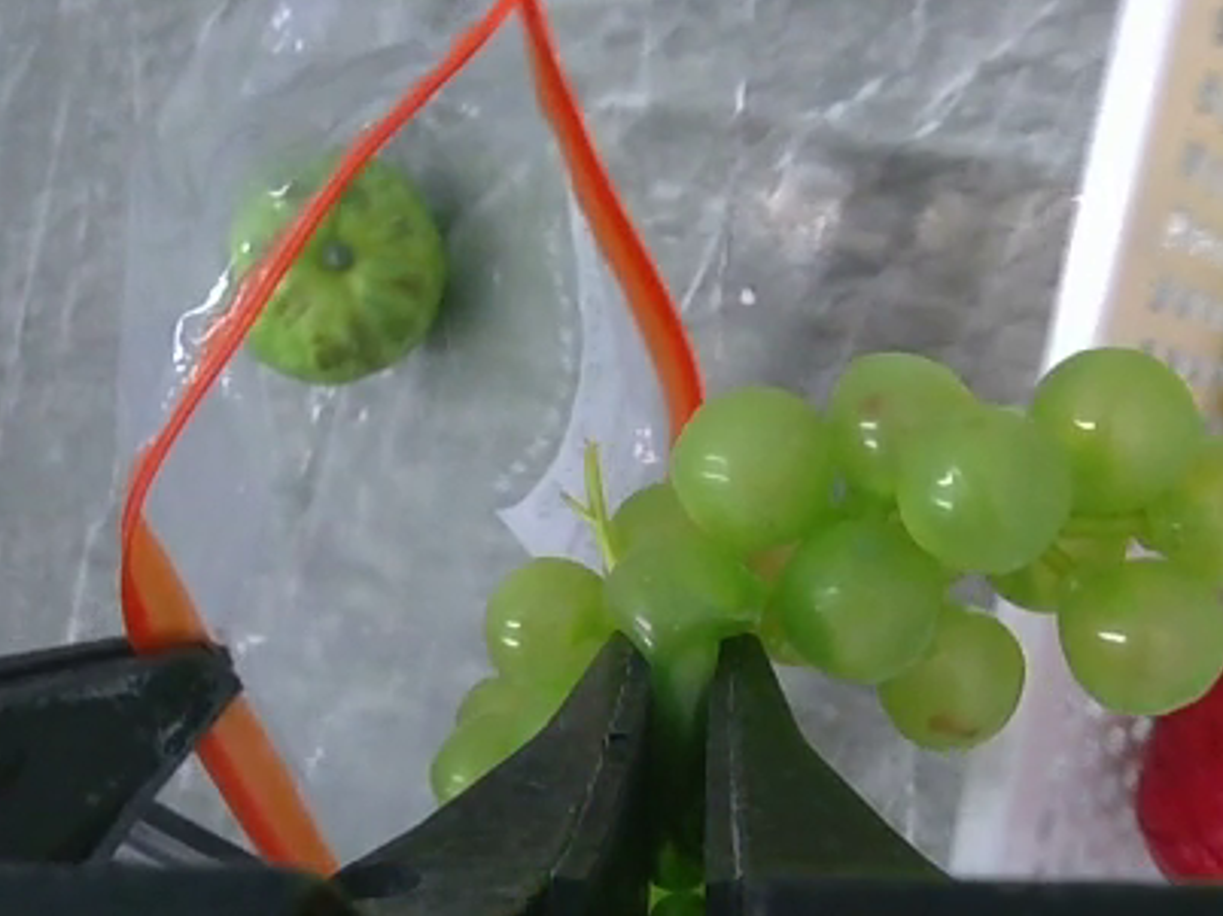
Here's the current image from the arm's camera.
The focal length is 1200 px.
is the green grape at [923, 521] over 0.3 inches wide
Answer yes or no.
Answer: yes
